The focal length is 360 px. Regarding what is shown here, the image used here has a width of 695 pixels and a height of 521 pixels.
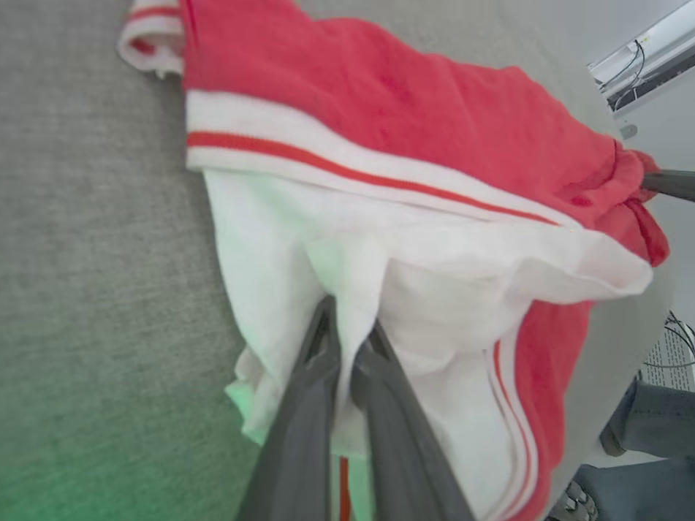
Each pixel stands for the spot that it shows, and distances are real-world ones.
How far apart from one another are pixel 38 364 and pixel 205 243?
4.6 cm

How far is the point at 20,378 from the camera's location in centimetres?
7.6

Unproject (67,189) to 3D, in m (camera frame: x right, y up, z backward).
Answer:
(-0.070, 0.018, -0.088)

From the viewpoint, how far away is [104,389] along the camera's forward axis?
8.3cm

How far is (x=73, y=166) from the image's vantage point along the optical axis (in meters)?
0.090

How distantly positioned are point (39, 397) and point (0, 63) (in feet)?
0.279

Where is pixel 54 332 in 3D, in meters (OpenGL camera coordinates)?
(-0.067, -0.016, -0.080)

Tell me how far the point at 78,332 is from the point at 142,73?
0.077m

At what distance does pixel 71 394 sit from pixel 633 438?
118.7 cm

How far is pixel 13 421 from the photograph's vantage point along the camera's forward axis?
0.074 metres

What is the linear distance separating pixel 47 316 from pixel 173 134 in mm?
59

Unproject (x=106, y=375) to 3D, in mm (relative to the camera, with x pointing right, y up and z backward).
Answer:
(-57, -27, -84)

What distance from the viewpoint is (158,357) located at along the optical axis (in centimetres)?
9.1

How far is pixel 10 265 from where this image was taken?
3.11 inches

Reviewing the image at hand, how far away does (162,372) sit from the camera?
0.297 feet

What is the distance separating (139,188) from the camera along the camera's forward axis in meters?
0.097

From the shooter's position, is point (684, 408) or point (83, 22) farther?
point (684, 408)

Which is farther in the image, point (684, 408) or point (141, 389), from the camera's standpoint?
point (684, 408)

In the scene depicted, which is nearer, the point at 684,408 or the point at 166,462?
the point at 166,462

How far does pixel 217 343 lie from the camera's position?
0.323 ft

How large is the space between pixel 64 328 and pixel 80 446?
27mm
